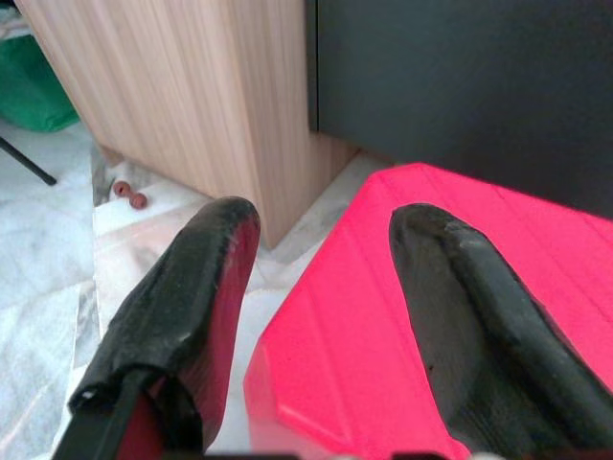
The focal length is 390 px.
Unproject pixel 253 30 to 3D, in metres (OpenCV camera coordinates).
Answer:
(-0.068, -0.260, 0.523)

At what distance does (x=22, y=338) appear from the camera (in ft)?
2.388

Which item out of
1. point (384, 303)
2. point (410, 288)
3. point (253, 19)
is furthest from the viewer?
point (253, 19)

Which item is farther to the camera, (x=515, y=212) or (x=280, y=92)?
(x=280, y=92)

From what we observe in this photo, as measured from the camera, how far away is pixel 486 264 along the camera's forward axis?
0.065m

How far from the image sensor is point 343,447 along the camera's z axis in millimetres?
206

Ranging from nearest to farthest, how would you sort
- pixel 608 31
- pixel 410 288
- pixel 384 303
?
pixel 410 288, pixel 384 303, pixel 608 31

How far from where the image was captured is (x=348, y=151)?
95.7 centimetres

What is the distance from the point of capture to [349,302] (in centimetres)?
26.4

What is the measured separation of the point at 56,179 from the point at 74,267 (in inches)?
12.67

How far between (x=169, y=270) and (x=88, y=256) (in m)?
0.901

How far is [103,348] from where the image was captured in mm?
61

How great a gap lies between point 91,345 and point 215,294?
782mm

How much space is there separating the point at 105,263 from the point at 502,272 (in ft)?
2.940

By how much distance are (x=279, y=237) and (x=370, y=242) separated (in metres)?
0.538

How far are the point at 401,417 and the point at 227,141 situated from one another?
54.1cm

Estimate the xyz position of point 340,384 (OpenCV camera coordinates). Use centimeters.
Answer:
(2.1, 9.5, 22.7)

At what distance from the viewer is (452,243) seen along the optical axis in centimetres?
7.1

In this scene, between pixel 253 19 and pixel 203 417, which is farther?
pixel 253 19

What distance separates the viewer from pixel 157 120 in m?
0.744

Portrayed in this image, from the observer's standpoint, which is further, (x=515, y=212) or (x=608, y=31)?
(x=608, y=31)

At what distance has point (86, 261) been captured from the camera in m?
0.836

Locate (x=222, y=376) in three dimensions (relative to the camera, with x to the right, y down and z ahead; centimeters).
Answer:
(-1.5, 2.7, 6.9)
